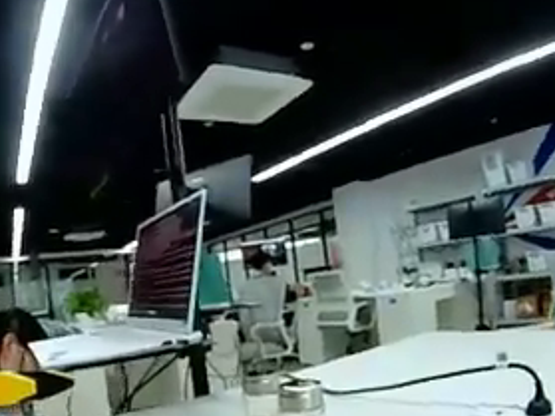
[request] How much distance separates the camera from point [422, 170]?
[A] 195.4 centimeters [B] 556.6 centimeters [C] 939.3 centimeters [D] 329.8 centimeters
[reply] [B]
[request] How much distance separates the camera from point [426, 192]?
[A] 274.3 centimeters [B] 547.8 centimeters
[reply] [B]
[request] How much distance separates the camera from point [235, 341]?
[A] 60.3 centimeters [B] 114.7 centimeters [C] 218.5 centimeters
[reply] [C]
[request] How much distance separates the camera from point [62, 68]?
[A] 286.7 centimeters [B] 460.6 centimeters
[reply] [A]
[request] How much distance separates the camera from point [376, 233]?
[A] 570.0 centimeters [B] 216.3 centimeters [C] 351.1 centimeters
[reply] [A]
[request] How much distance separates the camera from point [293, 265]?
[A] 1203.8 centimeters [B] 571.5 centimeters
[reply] [B]
